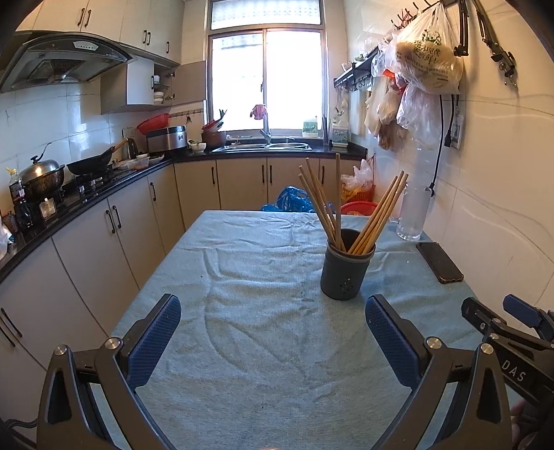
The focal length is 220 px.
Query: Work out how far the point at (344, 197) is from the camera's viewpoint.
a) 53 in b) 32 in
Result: a
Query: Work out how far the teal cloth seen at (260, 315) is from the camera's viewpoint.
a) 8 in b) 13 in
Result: b
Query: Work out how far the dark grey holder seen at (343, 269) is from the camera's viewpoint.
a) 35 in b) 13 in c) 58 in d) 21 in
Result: b
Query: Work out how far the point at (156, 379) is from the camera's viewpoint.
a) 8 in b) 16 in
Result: a
